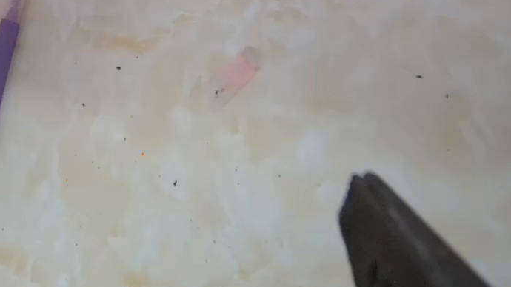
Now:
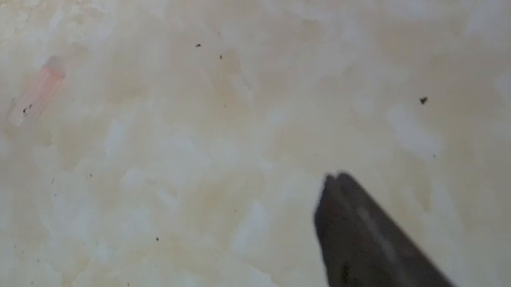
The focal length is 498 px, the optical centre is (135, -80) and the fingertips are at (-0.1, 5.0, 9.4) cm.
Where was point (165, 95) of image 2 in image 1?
[374, 119]
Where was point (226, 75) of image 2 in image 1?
[452, 117]
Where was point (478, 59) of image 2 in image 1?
out of view
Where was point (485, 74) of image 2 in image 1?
out of view
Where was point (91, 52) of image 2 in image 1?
[289, 52]
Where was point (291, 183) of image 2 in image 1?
out of view
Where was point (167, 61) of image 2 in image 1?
[378, 84]
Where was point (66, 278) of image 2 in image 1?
[243, 268]
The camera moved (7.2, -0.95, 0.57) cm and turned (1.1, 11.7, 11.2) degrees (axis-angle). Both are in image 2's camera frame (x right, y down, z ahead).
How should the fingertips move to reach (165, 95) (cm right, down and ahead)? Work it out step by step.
Same point in image 1: (374, 119)
Lens distortion: small
Corrected for the turn = (374, 119) rotated by (-1.1, -11.7, -11.2) degrees = (292, 77)
Disparity in x = 292 − 165 = 127 px
Pixels from centre = 292 − 135 = 157 px
Depth = (focal length × move right − pixels from centre × move ahead) ÷ disparity = (498 × 7.2 − 157 × 0.57) ÷ 127 = (3585.6 − 89.49) ÷ 127 = 3496.11 ÷ 127 = 27.5 cm
Right of the camera ≈ 1.7 cm
Down from the camera ≈ 9.1 cm
From the fingertips = (right, down, depth) − fingertips = (1.7, 9.1, 27.5) − (-0.1, 5.0, 9.4) = (1.8, 4.1, 18.1) cm
Between the fingers? no
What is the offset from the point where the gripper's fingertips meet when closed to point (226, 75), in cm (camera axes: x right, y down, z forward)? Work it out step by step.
Same point in image 1: (452, 117)
Lens distortion: small
Corrected for the turn = (452, 117) rotated by (-1.1, -11.7, -11.2) degrees = (354, 57)
Disparity in x = 354 − 226 = 128 px
Pixels from centre = 354 − 135 = 219 px
Depth = (focal length × move right − pixels from centre × move ahead) ÷ disparity = (498 × 7.2 − 219 × 0.57) ÷ 128 = (3585.6 − 124.83) ÷ 128 = 3460.77 ÷ 128 = 27.0 cm
Right of the camera ≈ 4.9 cm
Down from the camera ≈ 7.8 cm
From the fingertips = (right, down, depth) − fingertips = (4.9, 7.8, 27.0) − (-0.1, 5.0, 9.4) = (5.0, 2.8, 17.6) cm
Between the fingers? no
